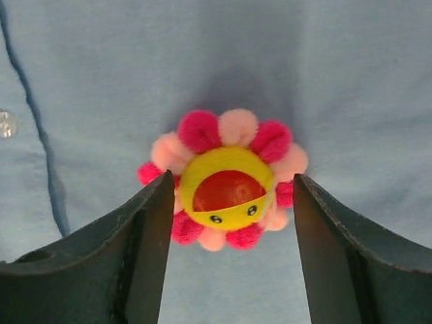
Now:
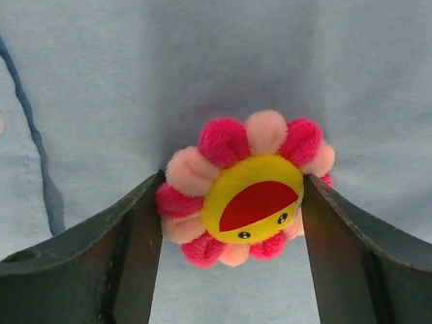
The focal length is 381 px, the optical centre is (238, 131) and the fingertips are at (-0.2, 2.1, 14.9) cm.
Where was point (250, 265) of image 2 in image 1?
[229, 253]
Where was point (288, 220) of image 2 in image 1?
[258, 214]
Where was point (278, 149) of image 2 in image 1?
[248, 144]
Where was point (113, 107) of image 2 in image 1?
[107, 113]
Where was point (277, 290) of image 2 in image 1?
[253, 277]
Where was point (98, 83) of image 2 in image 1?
[94, 92]
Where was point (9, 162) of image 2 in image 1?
[20, 159]
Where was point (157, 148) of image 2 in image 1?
[144, 146]
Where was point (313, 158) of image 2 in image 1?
[281, 157]
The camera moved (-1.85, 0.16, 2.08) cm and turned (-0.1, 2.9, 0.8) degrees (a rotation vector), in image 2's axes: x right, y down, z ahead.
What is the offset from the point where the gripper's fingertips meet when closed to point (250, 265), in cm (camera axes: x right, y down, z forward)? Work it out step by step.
Same point in image 1: (229, 253)
Lens distortion: small
With the camera's turn undone = (229, 253) rotated by (0.1, -2.9, -0.8) degrees = (211, 253)
Disparity in x = 211 - 250 = -39 px
Pixels from centre = 211 - 238 = -27 px
Depth = (focal length * move right - pixels from centre * move ahead) / disparity = (381 * (-1.85) - (-27) * 2.08) / (-39) = (-704.85 - (-56.16)) / (-39) = -648.69 / (-39) = 16.6 cm
Right of the camera = (x - centre x) * depth / focal length = (250 - 238) * 16.6 / 381 = 0.5 cm
Down from the camera = (y - centre y) * depth / focal length = (265 - 131) * 16.6 / 381 = 5.8 cm
Offset = (right, down, depth) - fingertips = (0.5, 5.8, 16.6) - (-0.2, 2.1, 14.9) = (0.7, 3.7, 1.7) cm
Would closing now pinch that exact spot? no
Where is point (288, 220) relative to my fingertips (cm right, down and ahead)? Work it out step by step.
Same point in image 1: (258, 214)
Lens distortion: small
With the camera's turn undone = (258, 214) rotated by (0.1, -2.9, -0.8) degrees = (240, 213)
Disparity in x = 240 - 288 = -48 px
Pixels from centre = 240 - 238 = 2 px
Depth = (focal length * move right - pixels from centre * move ahead) / disparity = (381 * (-1.85) - 2 * 2.08) / (-48) = (-704.85 - 4.16) / (-48) = -709.01 / (-48) = 14.8 cm
Right of the camera = (x - centre x) * depth / focal length = (288 - 238) * 14.8 / 381 = 1.9 cm
Down from the camera = (y - centre y) * depth / focal length = (220 - 131) * 14.8 / 381 = 3.5 cm
Offset = (right, down, depth) - fingertips = (1.9, 3.5, 14.8) - (-0.2, 2.1, 14.9) = (2.1, 1.4, -0.1) cm
Would closing now pinch that exact spot? maybe
